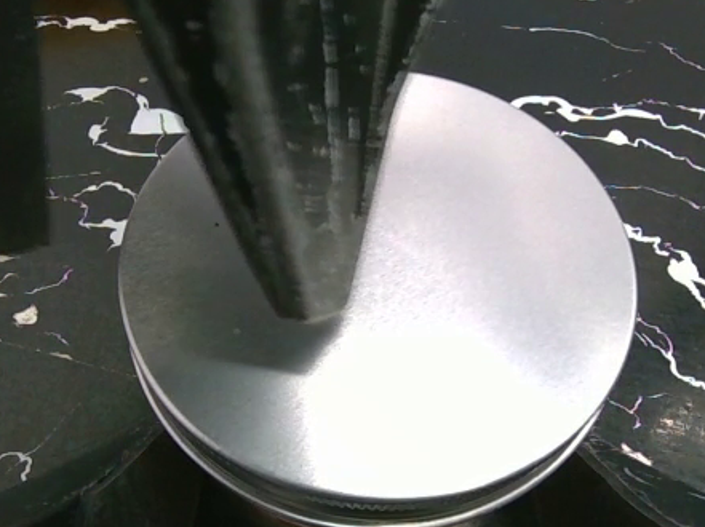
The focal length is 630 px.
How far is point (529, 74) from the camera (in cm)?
22.7
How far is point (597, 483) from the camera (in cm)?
10.6
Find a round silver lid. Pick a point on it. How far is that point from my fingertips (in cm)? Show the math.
Where the fingertips would meet: pixel (373, 423), depth ≈ 14.9 cm
Round silver lid: pixel (477, 348), depth ≈ 9.2 cm
Ahead = object depth − fingertip depth = 9.2 − 14.9 = -5.7 cm
Right of the fingertips ≈ 1.6 cm
Down from the fingertips ≈ -1.8 cm
Total distance = √(ahead² + right² + down²) = √((-5.7)² + 1.6² + (-1.8)²) = 6.2 cm
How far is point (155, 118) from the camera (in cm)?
21.0
